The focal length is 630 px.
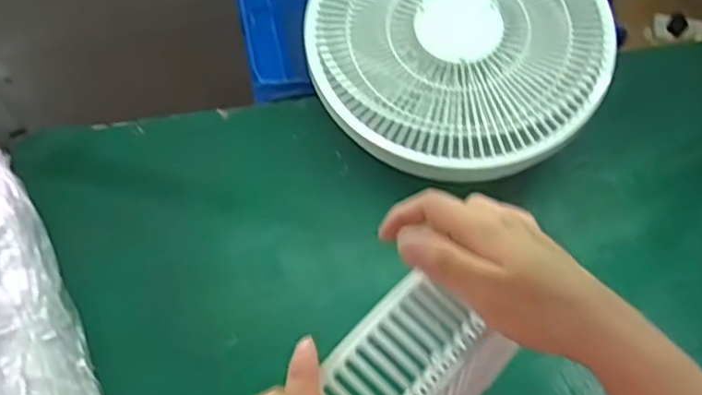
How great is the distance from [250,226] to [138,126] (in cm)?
21.4

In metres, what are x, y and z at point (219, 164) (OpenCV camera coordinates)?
(-0.168, -0.042, 0.801)

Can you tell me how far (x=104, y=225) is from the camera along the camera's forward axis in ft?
2.502

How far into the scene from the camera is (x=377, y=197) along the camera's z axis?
0.724m

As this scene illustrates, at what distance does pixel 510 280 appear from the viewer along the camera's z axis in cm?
31.9

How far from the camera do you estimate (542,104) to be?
2.263 ft

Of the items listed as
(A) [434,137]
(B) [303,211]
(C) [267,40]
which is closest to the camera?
(A) [434,137]

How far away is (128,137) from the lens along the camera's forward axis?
0.821 meters

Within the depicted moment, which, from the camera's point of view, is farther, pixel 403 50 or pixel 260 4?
pixel 260 4

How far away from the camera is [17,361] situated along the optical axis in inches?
26.31

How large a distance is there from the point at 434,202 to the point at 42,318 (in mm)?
515

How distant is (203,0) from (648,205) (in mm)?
1317

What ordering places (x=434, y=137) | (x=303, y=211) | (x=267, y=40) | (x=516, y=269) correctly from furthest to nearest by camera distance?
1. (x=267, y=40)
2. (x=303, y=211)
3. (x=434, y=137)
4. (x=516, y=269)

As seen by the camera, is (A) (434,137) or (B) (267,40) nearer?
(A) (434,137)

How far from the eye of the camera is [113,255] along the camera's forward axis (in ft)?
2.445

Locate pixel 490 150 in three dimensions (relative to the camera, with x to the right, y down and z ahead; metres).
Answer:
(0.149, -0.050, 0.672)

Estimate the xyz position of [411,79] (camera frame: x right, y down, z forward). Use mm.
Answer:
(69, -134, 712)

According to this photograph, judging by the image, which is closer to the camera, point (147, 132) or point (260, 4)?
point (147, 132)

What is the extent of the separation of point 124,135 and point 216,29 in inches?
38.32

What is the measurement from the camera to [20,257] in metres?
0.723

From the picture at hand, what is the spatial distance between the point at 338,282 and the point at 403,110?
20.5 cm

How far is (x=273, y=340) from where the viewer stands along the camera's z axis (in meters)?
0.696

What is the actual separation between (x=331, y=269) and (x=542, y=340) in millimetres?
411
